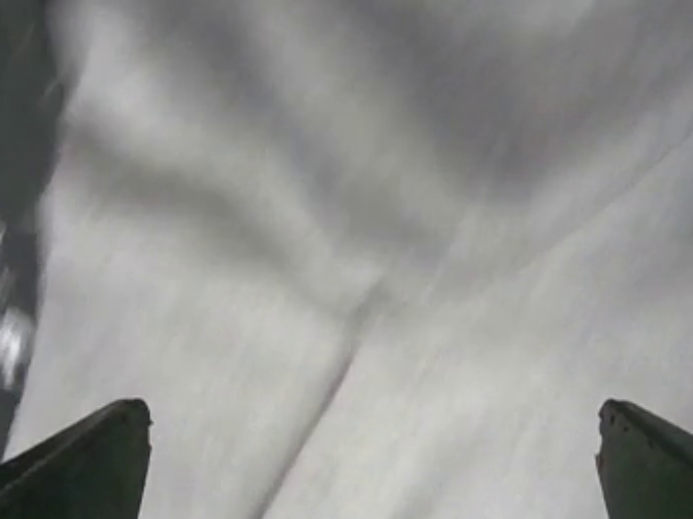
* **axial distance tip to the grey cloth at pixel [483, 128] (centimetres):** 9
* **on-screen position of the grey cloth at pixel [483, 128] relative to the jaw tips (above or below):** above
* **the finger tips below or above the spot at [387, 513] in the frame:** above
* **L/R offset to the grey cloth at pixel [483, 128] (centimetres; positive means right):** +3
